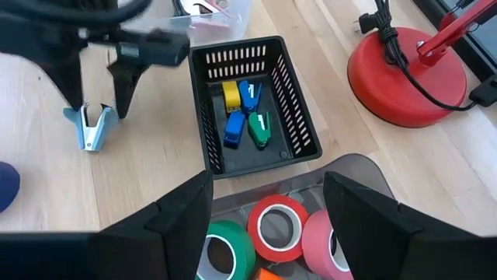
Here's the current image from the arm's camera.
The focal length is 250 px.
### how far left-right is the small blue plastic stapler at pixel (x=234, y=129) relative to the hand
Left by 2.6 cm

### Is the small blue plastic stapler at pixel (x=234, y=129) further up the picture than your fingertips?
Yes

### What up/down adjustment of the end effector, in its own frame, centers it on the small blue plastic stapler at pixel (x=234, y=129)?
Down by 3.3 cm

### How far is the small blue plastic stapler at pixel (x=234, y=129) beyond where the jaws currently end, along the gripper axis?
17.1 cm

